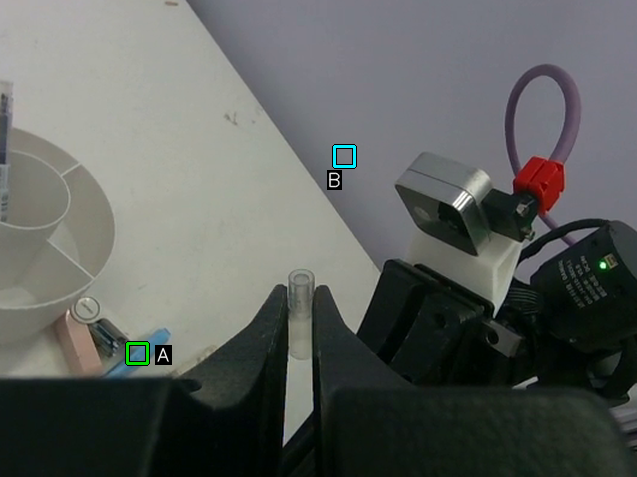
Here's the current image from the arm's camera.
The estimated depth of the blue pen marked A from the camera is 407 mm.
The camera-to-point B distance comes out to 809 mm.
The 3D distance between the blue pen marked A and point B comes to 510 mm.
